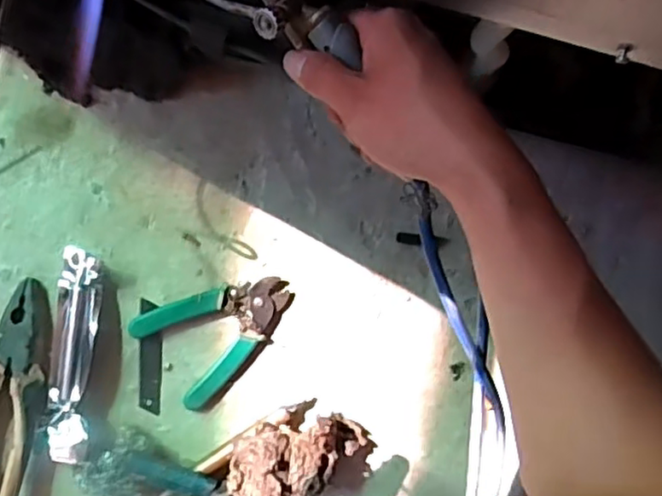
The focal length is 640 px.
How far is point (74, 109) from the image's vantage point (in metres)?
0.545

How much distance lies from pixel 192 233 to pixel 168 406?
0.153 meters

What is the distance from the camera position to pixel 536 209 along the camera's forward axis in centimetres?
31.7

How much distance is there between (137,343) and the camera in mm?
552

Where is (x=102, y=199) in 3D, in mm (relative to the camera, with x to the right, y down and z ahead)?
(-196, -41, 547)

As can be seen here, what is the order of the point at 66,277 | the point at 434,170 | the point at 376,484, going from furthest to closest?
the point at 376,484 > the point at 66,277 > the point at 434,170

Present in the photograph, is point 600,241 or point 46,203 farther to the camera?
point 600,241

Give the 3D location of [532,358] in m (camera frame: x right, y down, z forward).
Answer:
(0.108, 0.059, 0.341)

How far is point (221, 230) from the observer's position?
1.841 feet

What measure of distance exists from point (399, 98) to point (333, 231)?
0.887ft

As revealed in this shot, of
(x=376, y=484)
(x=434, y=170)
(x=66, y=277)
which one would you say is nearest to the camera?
(x=434, y=170)

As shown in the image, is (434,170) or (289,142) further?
(289,142)

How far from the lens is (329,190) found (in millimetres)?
582

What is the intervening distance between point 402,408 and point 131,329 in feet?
0.824

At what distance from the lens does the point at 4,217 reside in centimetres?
53.3

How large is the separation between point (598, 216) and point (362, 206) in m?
0.228

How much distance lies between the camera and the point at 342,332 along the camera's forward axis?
1.903 ft

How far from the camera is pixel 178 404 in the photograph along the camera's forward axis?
559 mm

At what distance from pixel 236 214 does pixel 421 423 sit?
25.6 centimetres

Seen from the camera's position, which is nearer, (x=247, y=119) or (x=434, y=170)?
(x=434, y=170)

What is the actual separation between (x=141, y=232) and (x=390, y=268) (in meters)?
0.223

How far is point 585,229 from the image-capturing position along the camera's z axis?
615 millimetres

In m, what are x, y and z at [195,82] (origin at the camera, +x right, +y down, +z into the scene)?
(-0.119, -0.146, 0.562)
